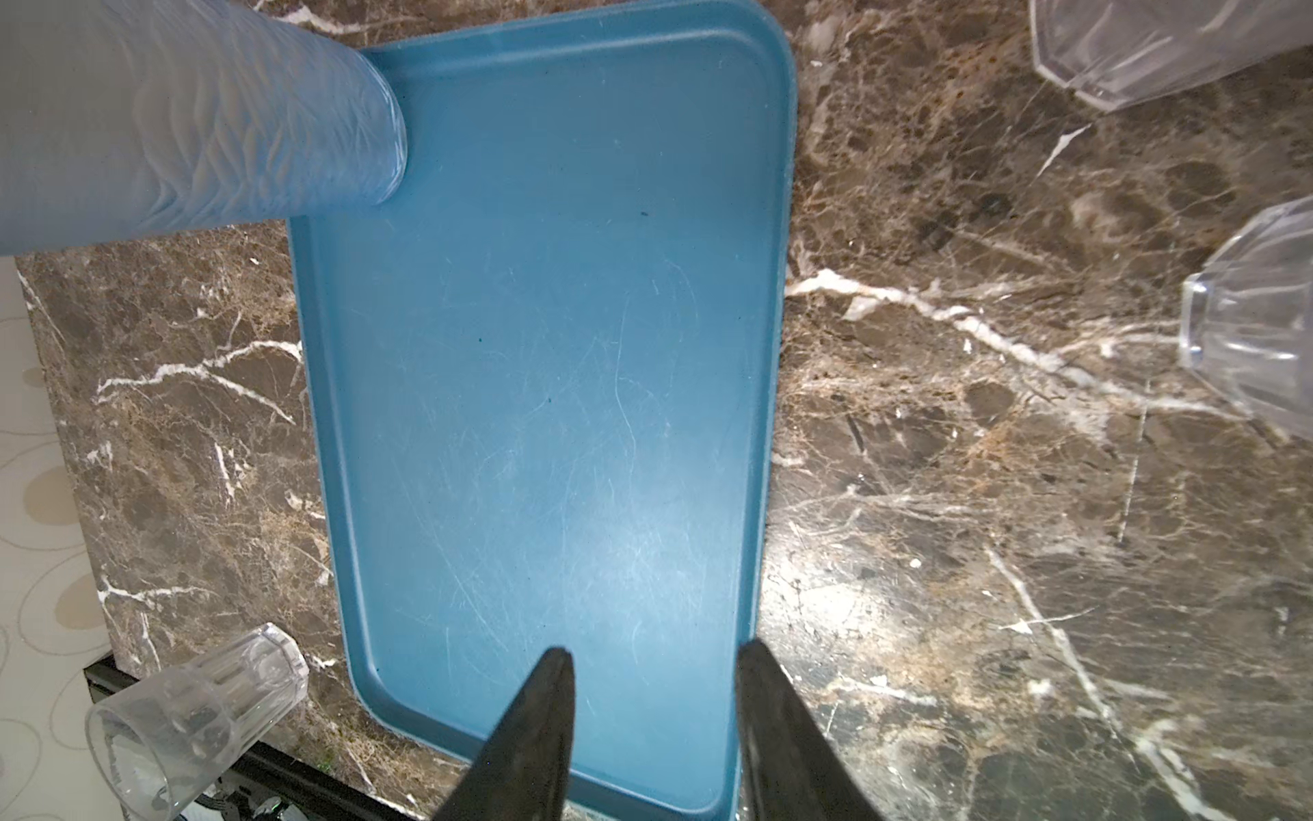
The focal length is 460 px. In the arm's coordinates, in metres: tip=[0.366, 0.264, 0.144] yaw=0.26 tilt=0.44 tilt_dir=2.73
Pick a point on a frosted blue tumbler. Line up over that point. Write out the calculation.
Frosted blue tumbler: pixel (184, 115)
Where the gripper would land: (746, 470)
Error right in the picture ≈ -0.173 m
Error up in the picture ≈ 0.127 m
Picture right, in the arm's axes = (cos(yaw), sin(yaw)) = (cos(0.26), sin(0.26)) = (0.966, 0.257)
Picture up, in the arm's axes = (-sin(yaw), cos(yaw)) = (-0.257, 0.966)
Move = error right × picture right + error up × picture up = -0.173 × (0.966, 0.257) + 0.127 × (-0.257, 0.966) = (-0.200, 0.078) m
Goal = tip + move = (0.366, 0.264) + (-0.200, 0.078) = (0.166, 0.342) m
Length of the move = √((-0.200)² + 0.078²) = 0.215 m
Lined up to begin with (within 0.02 m)? 0.215 ≥ 0.02, so no
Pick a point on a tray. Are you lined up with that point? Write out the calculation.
Tray: pixel (540, 315)
Where the gripper would land: (746, 470)
Error right in the picture ≈ -0.102 m
Error up in the picture ≈ 0.065 m
Picture right, in the arm's axes = (cos(yaw), sin(yaw)) = (cos(0.26), sin(0.26)) = (0.966, 0.257)
Picture up, in the arm's axes = (-sin(yaw), cos(yaw)) = (-0.257, 0.966)
Move = error right × picture right + error up × picture up = -0.102 × (0.966, 0.257) + 0.065 × (-0.257, 0.966) = (-0.115, 0.037) m
Goal = tip + move = (0.366, 0.264) + (-0.115, 0.037) = (0.251, 0.301) m
Length of the move = √((-0.115)² + 0.037²) = 0.121 m
Lined up (within 0.02 m)? 0.121 ≥ 0.02, so no
